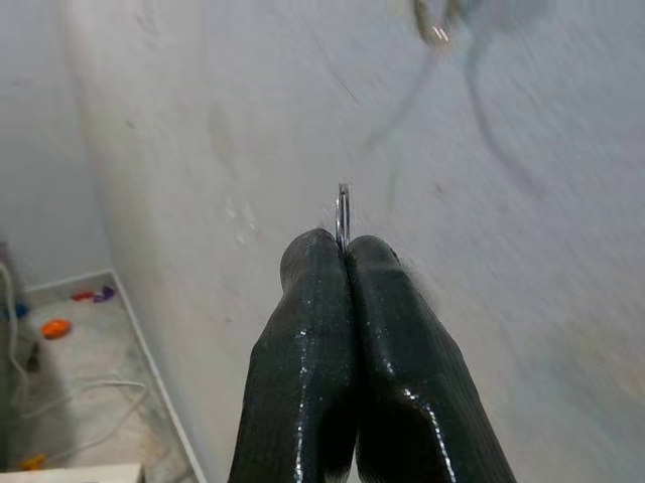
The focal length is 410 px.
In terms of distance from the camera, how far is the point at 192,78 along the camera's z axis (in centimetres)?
41.4

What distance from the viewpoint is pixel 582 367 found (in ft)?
0.473

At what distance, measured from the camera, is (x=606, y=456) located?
0.144 meters

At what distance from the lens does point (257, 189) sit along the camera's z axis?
33.8cm

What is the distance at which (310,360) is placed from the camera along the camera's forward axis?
58 mm

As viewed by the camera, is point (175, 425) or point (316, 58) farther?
point (175, 425)

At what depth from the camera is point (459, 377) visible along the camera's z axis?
6.1 cm

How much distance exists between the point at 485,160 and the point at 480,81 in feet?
0.097

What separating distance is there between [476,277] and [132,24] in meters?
0.604

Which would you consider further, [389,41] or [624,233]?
[389,41]

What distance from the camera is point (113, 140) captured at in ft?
3.007

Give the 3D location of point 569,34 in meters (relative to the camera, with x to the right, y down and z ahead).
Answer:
(0.075, -0.063, 0.124)

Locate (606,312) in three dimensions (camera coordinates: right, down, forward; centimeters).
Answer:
(9.2, 2.4, 13.3)

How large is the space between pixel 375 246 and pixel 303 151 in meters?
0.185

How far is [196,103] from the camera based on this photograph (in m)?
0.420

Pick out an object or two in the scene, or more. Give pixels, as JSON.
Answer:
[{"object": "thin metal key ring", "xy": [343, 212]}]

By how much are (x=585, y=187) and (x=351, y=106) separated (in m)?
0.123

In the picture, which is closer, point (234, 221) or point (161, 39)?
point (234, 221)
